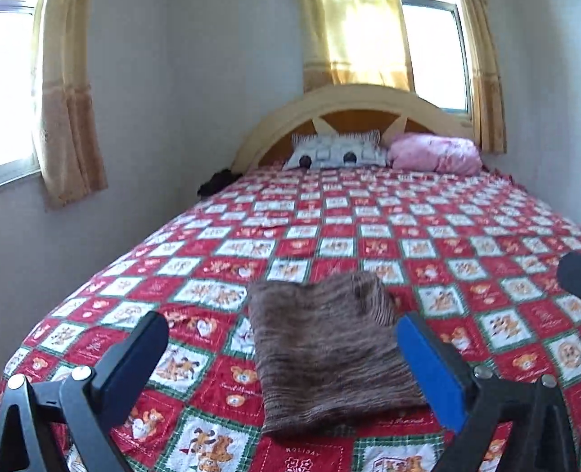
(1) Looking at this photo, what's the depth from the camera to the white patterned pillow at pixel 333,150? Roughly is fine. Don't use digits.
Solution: one hundred fifty-four centimetres
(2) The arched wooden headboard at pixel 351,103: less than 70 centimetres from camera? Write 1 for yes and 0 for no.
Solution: 0
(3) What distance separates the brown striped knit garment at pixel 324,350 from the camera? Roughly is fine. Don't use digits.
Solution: twenty-nine centimetres
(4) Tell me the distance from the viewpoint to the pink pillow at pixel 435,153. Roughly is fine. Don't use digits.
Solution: one hundred thirty-one centimetres
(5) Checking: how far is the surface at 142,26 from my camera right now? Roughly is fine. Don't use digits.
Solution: one hundred thirty-three centimetres
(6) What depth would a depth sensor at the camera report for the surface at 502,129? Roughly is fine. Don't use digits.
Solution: one hundred forty centimetres
